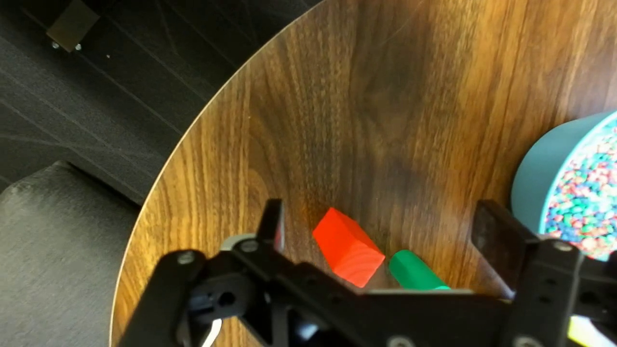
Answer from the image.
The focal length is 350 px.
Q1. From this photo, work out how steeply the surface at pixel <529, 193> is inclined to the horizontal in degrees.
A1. 64

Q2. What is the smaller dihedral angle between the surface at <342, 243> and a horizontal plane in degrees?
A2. 90

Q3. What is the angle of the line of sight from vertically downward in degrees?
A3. 22

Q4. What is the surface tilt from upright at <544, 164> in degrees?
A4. 25

